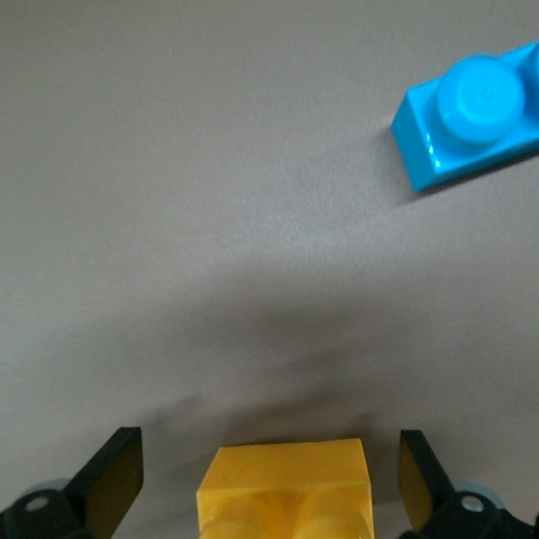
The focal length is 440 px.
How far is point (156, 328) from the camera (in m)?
0.189
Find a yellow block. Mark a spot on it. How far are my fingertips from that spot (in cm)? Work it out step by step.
Where the fingertips would meet: pixel (272, 438), depth ≈ 16.4 cm
Yellow block: pixel (275, 491), depth ≈ 15.5 cm
Forward = object depth − fingertip depth = 15.5 − 16.4 = -0.9 cm
Right of the fingertips ≈ 0.2 cm
Down from the fingertips ≈ 1.6 cm
Straight-line distance = √(forward² + right² + down²) = √((-0.9)² + 0.2² + 1.6²) = 1.8 cm
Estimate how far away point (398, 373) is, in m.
0.187
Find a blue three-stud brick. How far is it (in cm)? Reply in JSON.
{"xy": [492, 111], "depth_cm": 13.0}
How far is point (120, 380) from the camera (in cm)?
19.0
